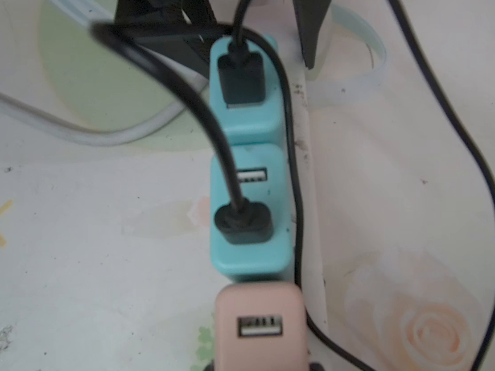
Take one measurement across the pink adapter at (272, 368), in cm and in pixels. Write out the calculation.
Actual span ≈ 2.6 cm
Edges: (213, 370), (309, 367)
Span in pixels = √((309 − 213)² + (370 − 367)²) = 96 px
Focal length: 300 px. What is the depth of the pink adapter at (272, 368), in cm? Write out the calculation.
Depth = focal length × actual span / span in pixels = 300 × 2.6 / 96 = 8.1 cm
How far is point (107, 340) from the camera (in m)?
0.147
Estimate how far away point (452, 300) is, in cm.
15.7
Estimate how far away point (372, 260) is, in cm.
16.1
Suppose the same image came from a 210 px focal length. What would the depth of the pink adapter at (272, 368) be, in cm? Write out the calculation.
Depth = focal length × actual span / span in pixels = 210 × 2.6 / 96 = 5.7 cm
